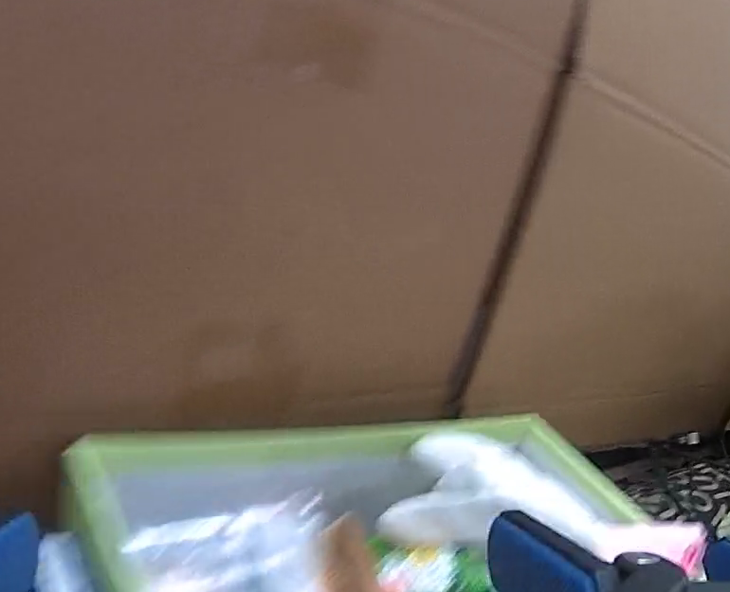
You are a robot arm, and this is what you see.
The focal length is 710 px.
From where this photo was taken, how far away is pixel (207, 182)? (in millimeters) Tell me briefly.
281 mm, roughly.
Between pixel (196, 255) and pixel (283, 489), what's the distance? (in millimeters) Tell me briefly.
Estimated: 124 mm.
Which lies at the greater depth: pixel (714, 6) or pixel (297, 552)? Answer in a sentence.
It's pixel (714, 6).
camera to pixel (189, 125) distance pls
(in millimeters) Tell me briefly.
Approximately 266 mm.
